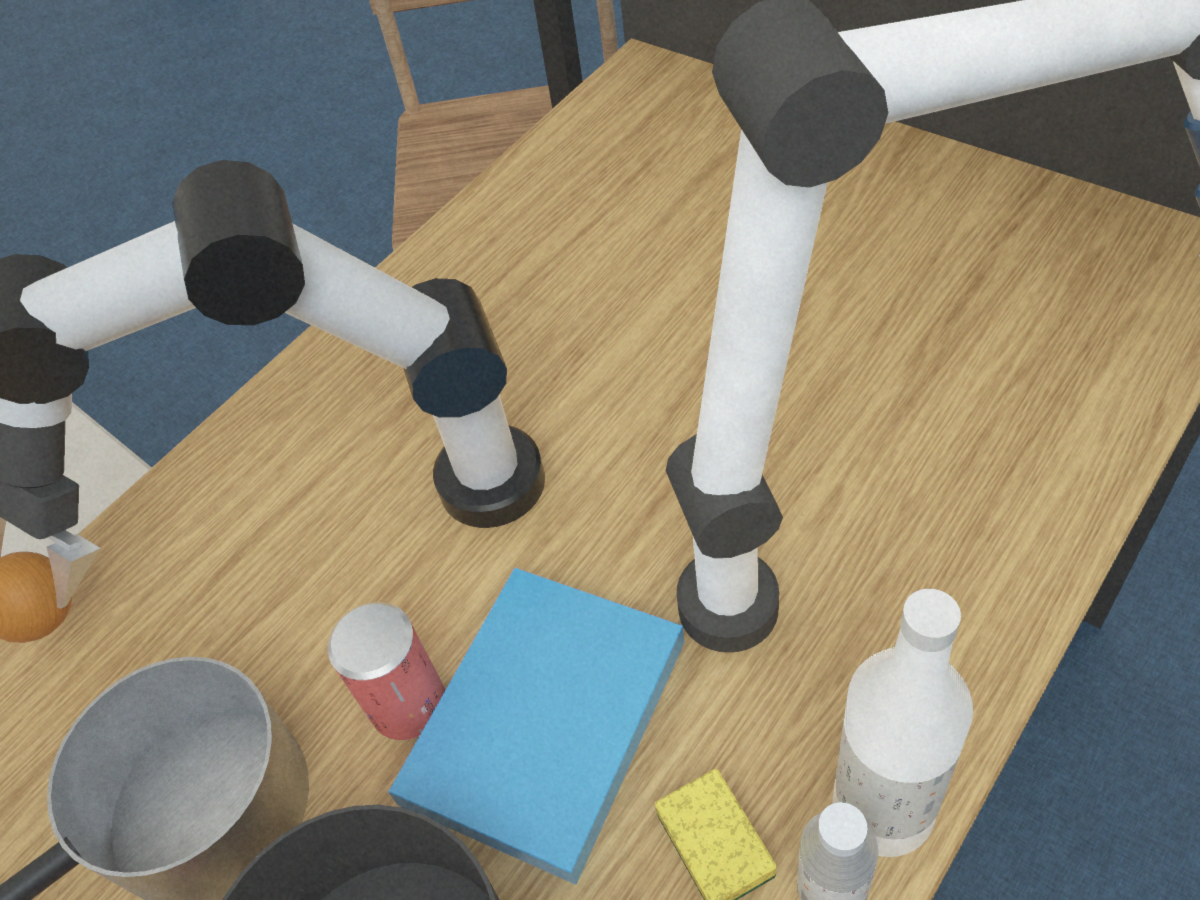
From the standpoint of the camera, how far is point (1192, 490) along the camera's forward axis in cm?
191.5

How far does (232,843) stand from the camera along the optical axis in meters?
0.80

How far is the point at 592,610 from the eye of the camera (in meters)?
0.94

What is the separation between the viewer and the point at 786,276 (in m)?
0.62

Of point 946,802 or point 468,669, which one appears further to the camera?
point 468,669

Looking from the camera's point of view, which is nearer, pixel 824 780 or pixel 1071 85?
pixel 824 780

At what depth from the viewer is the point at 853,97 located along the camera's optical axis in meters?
0.53

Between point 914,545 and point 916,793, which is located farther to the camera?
point 914,545

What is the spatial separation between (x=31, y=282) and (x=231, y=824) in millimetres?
428

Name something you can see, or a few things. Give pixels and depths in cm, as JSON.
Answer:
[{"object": "bottle", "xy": [836, 855], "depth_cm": 70.0}]

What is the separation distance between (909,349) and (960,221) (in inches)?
7.86

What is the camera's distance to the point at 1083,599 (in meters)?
0.92

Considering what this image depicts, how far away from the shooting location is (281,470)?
1.11m

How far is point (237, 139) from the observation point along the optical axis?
2.87 m

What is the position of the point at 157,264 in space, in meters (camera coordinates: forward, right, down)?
(0.761, -0.304, -0.128)

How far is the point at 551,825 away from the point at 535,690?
4.37 inches

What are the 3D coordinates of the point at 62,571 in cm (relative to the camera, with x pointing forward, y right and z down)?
(91.0, -44.2, 10.0)

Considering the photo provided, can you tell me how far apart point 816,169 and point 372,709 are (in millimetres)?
546
